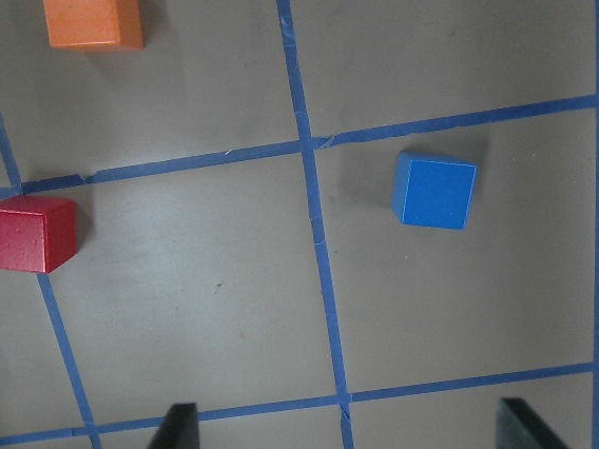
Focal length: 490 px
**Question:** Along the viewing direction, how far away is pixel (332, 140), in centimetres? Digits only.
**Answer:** 39.7

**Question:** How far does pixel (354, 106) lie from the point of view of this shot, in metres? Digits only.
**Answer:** 0.390

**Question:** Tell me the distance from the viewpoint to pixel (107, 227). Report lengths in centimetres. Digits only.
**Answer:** 42.1

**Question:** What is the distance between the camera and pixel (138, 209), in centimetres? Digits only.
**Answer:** 41.6

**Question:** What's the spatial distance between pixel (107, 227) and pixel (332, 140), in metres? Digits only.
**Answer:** 0.205

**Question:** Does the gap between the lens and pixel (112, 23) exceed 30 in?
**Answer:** No

